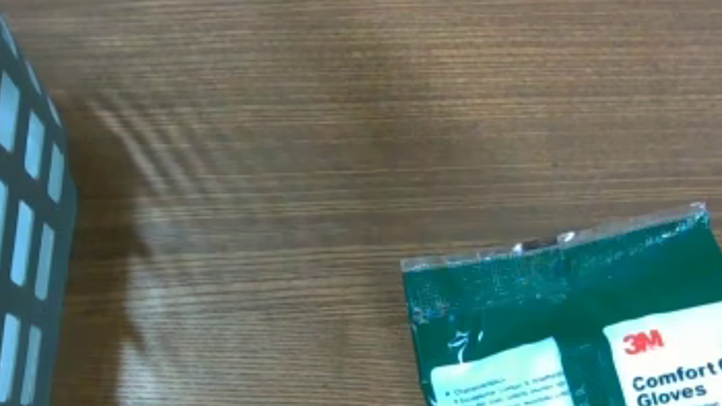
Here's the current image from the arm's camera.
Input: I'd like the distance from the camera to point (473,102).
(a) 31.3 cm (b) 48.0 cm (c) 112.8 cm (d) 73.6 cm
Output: a
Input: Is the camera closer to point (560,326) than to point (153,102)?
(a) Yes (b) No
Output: a
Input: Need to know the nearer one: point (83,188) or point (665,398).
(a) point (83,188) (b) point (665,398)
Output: b
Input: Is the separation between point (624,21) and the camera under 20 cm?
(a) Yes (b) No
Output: b
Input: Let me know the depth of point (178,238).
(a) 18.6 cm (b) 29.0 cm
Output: b
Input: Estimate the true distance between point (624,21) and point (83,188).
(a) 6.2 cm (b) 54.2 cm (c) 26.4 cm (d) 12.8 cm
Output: c
